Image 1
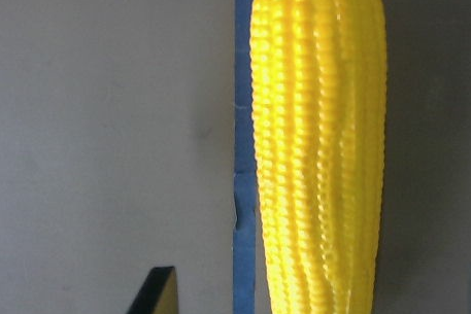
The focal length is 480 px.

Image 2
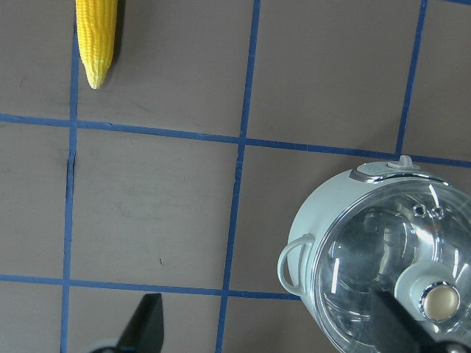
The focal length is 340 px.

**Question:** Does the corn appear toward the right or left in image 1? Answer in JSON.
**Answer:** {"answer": "right"}

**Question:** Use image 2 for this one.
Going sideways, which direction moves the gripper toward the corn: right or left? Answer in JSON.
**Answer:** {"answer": "left"}

